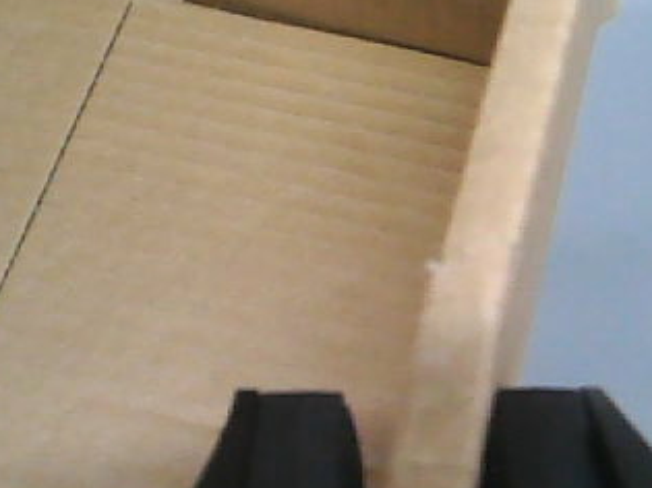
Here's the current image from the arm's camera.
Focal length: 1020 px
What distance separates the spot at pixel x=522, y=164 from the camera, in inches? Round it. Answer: The depth is 4 in.
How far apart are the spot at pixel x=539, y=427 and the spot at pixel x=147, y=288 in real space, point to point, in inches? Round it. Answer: Just about 9 in.
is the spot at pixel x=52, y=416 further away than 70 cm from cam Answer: No
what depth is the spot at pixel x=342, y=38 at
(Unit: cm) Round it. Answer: Around 33 cm.
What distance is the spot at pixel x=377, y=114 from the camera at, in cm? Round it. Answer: 32 cm.
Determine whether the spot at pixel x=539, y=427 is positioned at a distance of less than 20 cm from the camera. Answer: Yes
